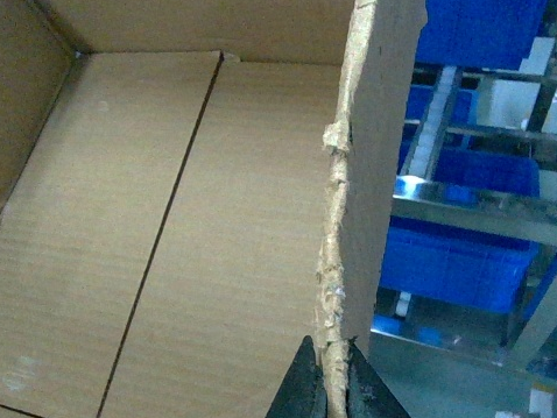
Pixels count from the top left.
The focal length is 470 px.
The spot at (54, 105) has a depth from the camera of 40.9 centimeters.
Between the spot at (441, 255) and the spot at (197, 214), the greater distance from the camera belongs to the spot at (441, 255).
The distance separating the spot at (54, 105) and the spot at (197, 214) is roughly 18.1 centimeters.
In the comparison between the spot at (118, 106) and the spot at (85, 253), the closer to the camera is the spot at (85, 253).
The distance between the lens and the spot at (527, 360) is 82.7 centimeters.
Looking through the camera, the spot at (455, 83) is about 89.2 centimeters away.
